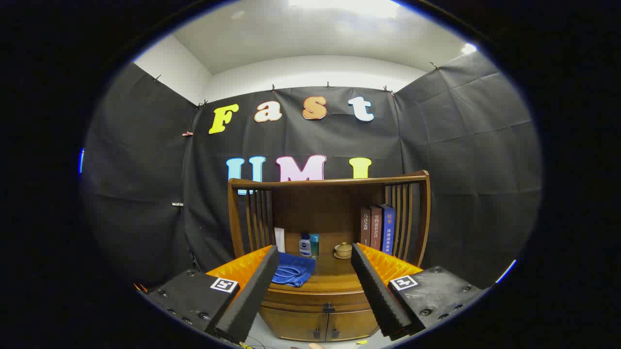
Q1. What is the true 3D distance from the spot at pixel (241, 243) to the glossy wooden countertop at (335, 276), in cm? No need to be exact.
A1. 35

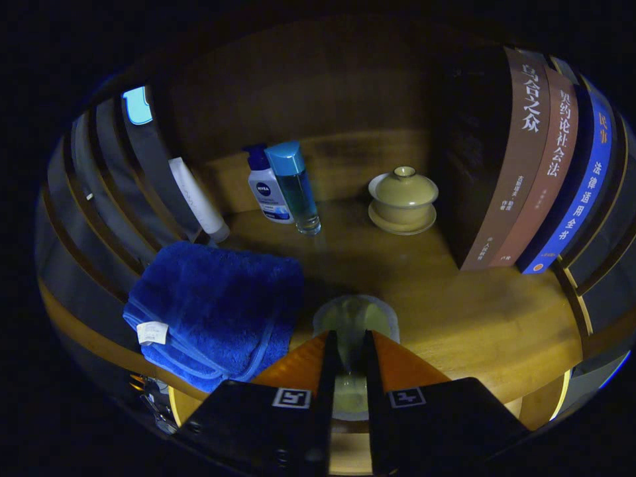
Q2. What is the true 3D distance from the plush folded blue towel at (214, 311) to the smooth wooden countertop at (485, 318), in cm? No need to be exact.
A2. 25

